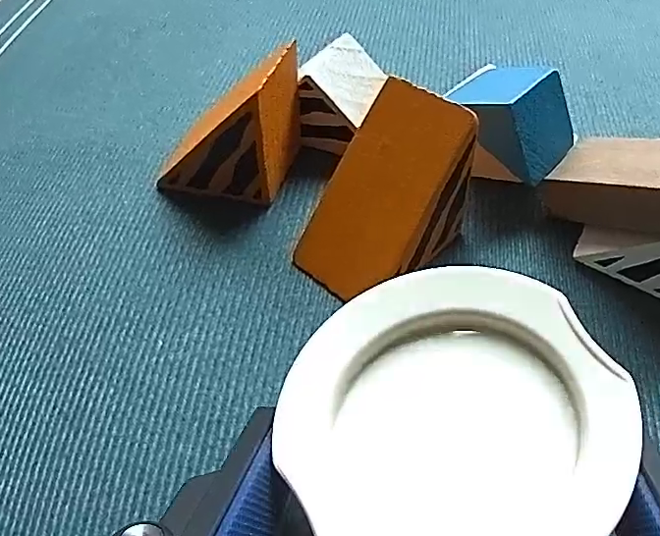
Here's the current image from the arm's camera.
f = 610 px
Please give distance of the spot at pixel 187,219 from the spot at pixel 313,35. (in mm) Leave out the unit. 117
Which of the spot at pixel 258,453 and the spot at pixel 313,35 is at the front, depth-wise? spot at pixel 258,453
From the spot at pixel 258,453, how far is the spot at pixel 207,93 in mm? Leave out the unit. 161
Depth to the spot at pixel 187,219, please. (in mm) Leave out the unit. 184
